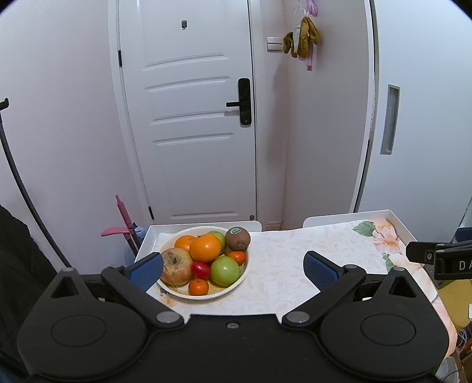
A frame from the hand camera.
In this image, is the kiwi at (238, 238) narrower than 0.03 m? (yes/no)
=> no
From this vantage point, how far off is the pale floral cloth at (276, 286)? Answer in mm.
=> 396 mm from the camera.
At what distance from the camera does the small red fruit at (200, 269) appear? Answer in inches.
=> It's about 14.7 in away.
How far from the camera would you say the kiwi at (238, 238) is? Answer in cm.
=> Close to 42.0 cm.
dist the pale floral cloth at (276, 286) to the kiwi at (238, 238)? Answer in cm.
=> roughly 11.9 cm
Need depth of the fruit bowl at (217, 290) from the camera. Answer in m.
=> Approximately 0.388 m.
